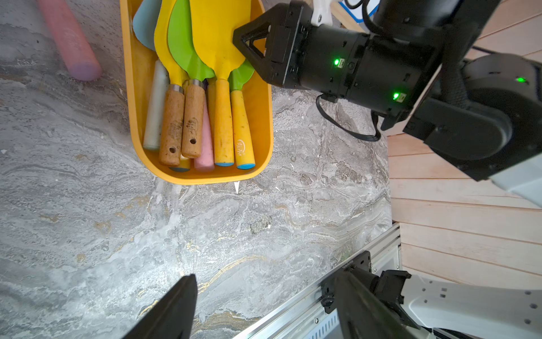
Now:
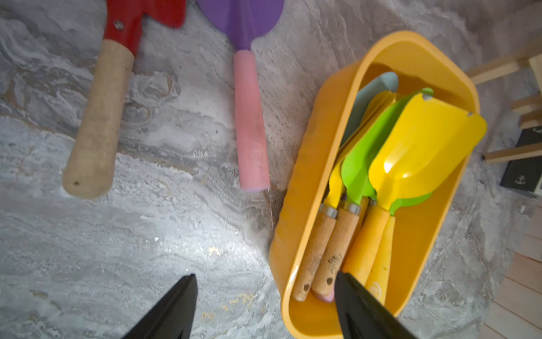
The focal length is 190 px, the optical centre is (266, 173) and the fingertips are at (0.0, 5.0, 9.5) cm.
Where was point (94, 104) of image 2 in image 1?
out of view
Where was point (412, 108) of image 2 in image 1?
out of view
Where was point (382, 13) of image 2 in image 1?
out of view
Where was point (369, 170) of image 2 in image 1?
[196, 51]
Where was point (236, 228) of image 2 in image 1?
[100, 132]
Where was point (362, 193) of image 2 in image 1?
[199, 72]
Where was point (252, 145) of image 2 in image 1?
[62, 30]
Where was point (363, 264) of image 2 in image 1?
[221, 125]
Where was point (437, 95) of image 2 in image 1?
out of view
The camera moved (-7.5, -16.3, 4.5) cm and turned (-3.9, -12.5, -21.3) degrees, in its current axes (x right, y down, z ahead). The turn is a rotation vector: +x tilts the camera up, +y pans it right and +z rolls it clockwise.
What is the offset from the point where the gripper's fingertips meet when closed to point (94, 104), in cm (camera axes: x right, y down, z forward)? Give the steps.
Same point in image 1: out of view, so can't triangulate
Depth ≈ 11.1 cm
Right of the camera ≈ -10.0 cm
Down from the camera ≈ -3.8 cm
Offset = (right, down, depth) − fingertips = (-10.0, -3.8, 11.1) − (0.0, 5.0, 9.5) = (-10.0, -8.8, 1.6) cm
Would closing now pinch that exact spot? no
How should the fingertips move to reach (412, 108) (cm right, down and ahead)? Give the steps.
Same point in image 1: out of view, so can't triangulate
Depth ≈ 15.3 cm
Right of the camera ≈ 11.8 cm
Down from the camera ≈ -4.9 cm
Offset = (right, down, depth) − fingertips = (11.8, -4.9, 15.3) − (0.0, 5.0, 9.5) = (11.8, -9.9, 5.8) cm
Would closing now pinch that exact spot? no
